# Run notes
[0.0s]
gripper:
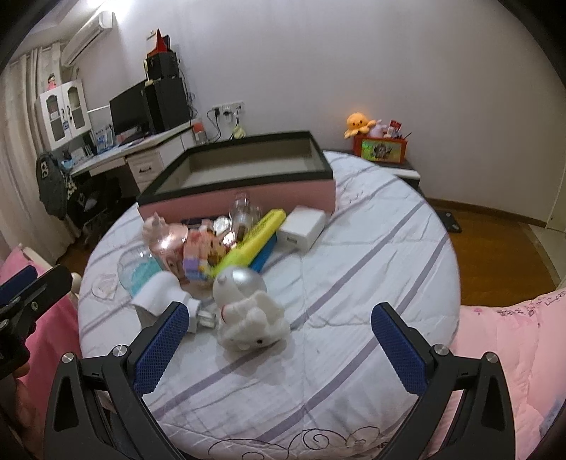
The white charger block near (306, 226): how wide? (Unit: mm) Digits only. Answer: 42
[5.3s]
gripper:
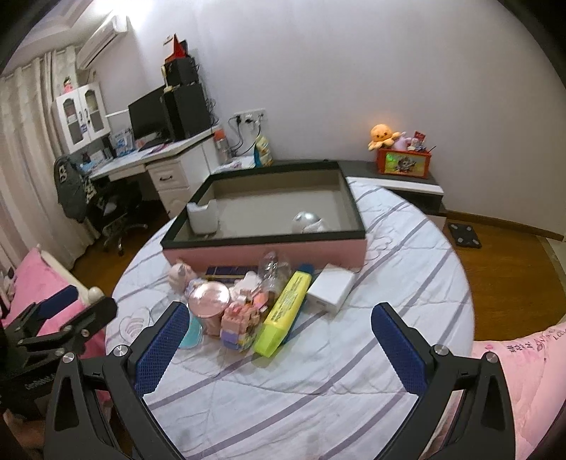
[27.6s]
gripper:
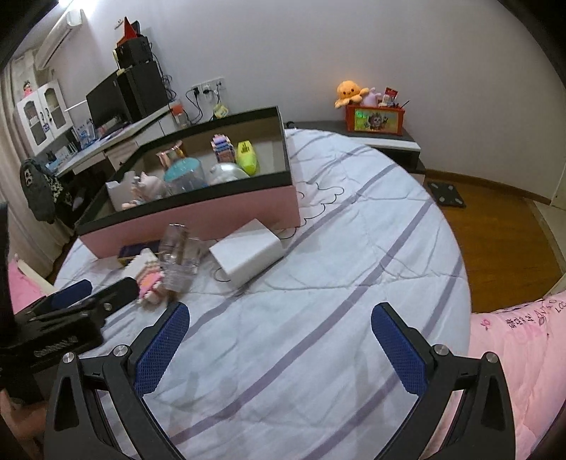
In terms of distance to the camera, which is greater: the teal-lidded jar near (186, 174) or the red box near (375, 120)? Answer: red box
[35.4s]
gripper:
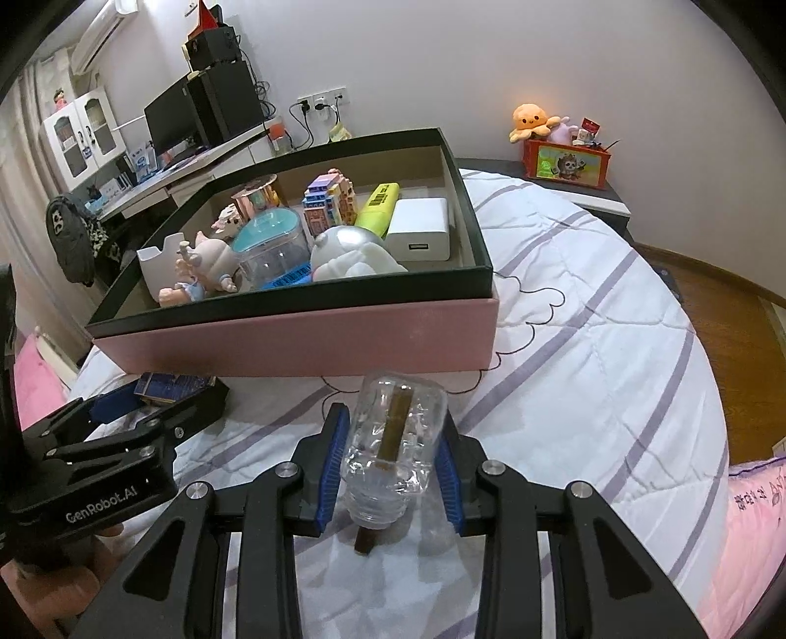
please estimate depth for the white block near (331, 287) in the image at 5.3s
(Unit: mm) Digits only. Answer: 233
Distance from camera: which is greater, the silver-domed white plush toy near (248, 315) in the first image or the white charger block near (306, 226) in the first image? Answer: white charger block
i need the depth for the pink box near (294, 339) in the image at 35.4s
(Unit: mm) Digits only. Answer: 129
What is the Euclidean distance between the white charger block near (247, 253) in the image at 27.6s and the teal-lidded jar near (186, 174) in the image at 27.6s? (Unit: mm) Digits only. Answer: 144
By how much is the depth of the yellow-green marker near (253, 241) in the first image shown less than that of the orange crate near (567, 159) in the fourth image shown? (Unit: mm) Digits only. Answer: 594
